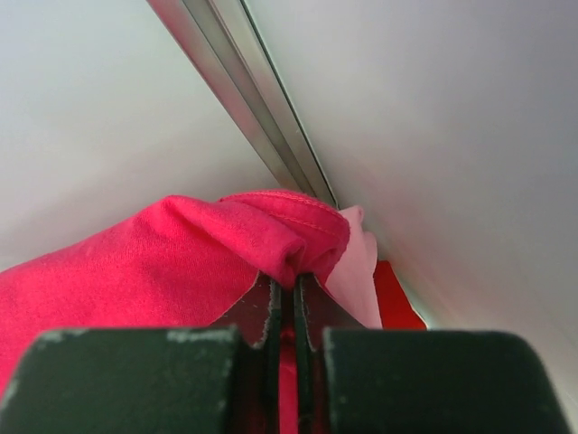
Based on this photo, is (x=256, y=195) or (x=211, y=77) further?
(x=211, y=77)

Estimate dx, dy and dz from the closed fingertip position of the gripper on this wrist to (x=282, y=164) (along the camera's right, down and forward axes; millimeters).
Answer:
(-5, -58, 91)

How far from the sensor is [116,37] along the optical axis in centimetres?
14.4

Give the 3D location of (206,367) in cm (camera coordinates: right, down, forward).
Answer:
(-0.8, 1.3, 3.2)

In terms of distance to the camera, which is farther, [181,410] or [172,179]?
[172,179]

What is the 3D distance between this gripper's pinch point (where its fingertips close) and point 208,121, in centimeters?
10.6

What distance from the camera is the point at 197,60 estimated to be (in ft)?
0.518

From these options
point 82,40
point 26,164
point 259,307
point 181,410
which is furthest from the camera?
point 26,164

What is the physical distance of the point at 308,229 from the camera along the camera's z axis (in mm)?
132

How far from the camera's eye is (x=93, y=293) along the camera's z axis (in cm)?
15.0

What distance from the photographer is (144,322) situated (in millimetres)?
144

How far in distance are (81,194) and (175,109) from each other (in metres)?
0.072

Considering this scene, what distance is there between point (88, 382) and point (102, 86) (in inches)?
6.31

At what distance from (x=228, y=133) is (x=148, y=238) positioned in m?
0.096

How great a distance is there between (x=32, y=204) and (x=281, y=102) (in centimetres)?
14.2

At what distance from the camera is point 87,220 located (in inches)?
8.41

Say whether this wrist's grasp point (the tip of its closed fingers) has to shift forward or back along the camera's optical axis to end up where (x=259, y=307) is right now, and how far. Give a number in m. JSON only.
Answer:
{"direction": "back", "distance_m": 0.057}

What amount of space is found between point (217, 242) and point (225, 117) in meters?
0.093

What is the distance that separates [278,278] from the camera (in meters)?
0.114

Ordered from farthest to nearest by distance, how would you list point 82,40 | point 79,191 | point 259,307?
point 79,191
point 82,40
point 259,307

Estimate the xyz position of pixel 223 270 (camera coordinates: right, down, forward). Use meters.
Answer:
(-0.029, 0.021, 0.147)

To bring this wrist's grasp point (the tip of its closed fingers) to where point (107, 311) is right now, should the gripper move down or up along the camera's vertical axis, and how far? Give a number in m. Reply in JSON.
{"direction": "down", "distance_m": 0.019}

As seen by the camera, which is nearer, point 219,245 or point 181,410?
point 181,410

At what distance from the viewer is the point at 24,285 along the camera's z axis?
0.514 feet

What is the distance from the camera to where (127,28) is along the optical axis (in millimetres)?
143

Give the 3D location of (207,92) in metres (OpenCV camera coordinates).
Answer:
(-0.046, -0.069, 0.189)

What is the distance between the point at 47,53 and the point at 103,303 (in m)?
0.102
